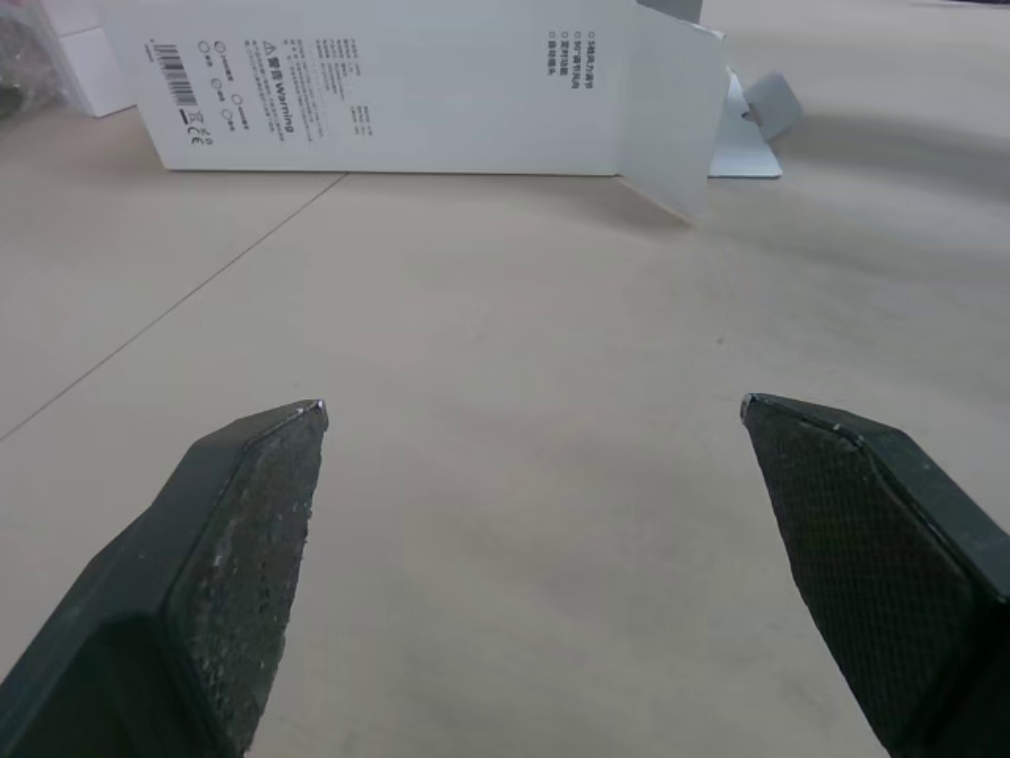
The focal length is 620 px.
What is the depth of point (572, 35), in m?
0.29
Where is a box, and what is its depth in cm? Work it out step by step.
Location: (602, 87)
Endpoints: (120, 59), (720, 112)
Span in the image = √((720 - 120)² + (112 - 59)²) = 602 px
Real span ≈ 29.1 cm
Distance = focal length · real span / span in the image = 620 · 29.1 / 602 = 30.0 cm
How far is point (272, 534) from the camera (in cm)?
7.6
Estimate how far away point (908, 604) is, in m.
0.07
